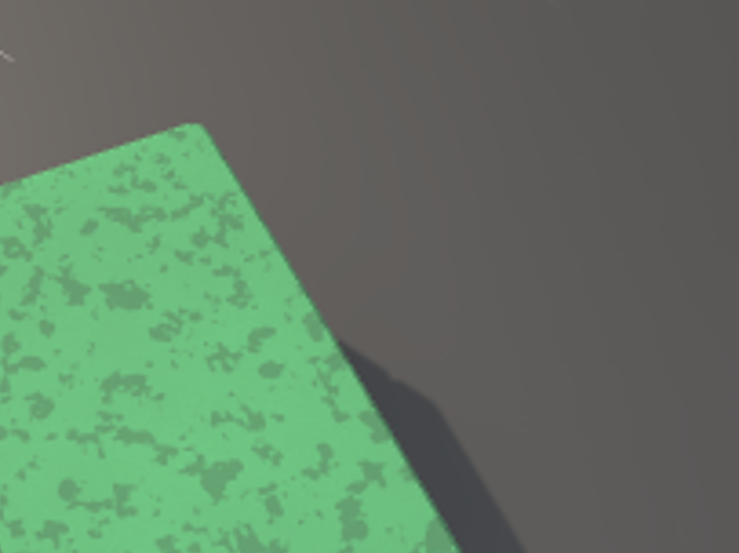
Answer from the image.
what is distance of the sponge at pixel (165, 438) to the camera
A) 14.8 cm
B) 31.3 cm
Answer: A
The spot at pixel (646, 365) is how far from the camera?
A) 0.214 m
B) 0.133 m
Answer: A
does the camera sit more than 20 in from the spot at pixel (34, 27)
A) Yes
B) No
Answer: B
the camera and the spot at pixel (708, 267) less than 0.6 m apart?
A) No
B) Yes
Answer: B
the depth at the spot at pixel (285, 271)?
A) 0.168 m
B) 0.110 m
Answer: A
